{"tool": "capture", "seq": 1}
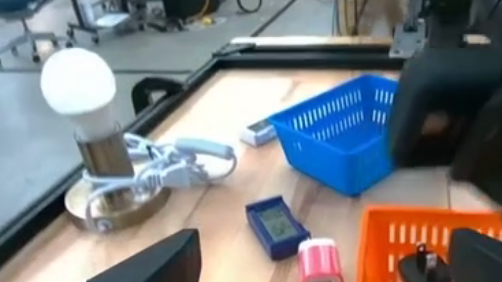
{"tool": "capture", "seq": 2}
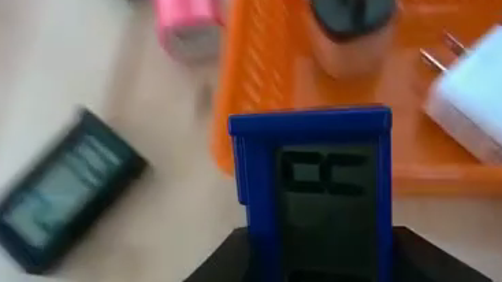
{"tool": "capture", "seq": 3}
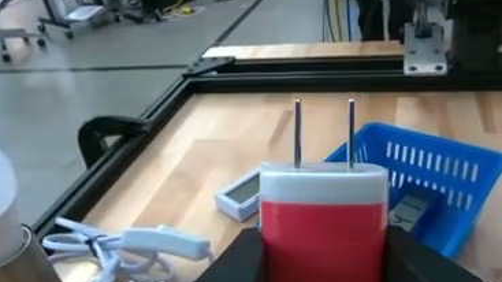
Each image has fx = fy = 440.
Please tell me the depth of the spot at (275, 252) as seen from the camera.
Approximately 3.6 inches.
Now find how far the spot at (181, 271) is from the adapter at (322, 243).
I'd say 10.1 inches.
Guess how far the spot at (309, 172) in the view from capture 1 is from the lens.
The spot at (309, 172) in the view from capture 1 sits about 16.9 inches away.
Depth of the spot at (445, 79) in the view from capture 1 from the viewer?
The depth is 6.3 inches.
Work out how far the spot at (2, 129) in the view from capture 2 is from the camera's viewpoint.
Maybe 8.3 inches.
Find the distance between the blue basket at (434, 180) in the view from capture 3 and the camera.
Somewhere near 13.2 inches.
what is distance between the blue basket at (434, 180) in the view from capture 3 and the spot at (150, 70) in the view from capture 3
Straight line: 121.9 inches.
